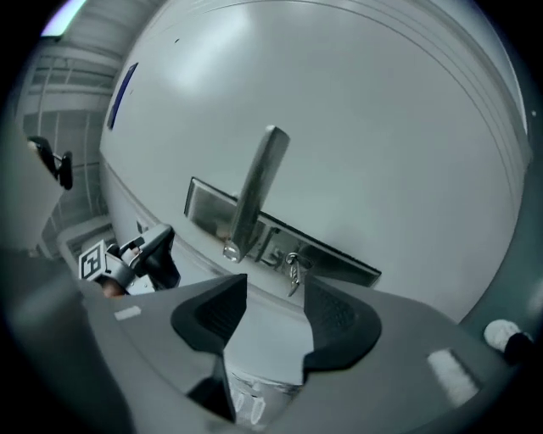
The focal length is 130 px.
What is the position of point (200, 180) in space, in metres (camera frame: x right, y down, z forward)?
(-0.118, -0.052, 0.182)

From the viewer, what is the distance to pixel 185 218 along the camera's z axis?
0.208 metres

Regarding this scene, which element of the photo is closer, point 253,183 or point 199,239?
point 253,183

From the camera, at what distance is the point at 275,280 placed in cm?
19.0

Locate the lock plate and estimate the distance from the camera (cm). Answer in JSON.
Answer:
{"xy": [344, 258], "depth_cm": 15.4}

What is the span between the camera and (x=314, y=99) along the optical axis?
0.120 meters

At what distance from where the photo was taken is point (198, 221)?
0.645 feet

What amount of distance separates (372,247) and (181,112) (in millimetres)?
372

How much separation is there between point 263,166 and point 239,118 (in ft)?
0.395

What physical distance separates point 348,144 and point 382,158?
0.150ft

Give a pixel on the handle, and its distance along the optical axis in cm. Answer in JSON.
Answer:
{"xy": [254, 191], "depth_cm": 9.0}

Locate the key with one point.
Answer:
(294, 274)

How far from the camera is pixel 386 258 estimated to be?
5.71 inches

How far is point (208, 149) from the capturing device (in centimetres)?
16.6

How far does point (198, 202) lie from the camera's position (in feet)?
0.622

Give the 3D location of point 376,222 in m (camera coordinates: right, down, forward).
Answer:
(0.129, 0.011, 0.139)

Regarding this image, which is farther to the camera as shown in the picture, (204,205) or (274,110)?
(204,205)

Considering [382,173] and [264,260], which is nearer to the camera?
[382,173]

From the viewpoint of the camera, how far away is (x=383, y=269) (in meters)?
0.149

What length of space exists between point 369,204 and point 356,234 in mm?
41
